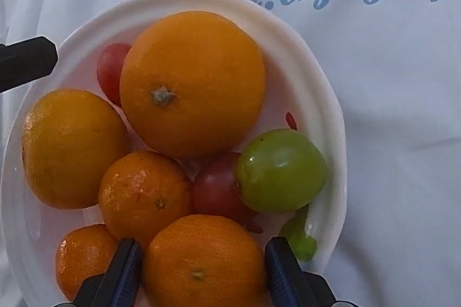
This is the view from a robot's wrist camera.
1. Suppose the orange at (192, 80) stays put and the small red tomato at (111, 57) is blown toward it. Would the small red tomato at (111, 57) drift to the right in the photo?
Yes
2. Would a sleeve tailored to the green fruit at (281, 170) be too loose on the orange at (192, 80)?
No
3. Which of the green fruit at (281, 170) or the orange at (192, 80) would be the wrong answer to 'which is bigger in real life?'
The green fruit
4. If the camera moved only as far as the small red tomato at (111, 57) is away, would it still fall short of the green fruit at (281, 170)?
No
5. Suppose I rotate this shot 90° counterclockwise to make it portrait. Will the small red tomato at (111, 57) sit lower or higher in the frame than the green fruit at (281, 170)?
Lower
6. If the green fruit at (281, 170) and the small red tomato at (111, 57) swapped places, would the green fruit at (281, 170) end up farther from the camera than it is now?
Yes
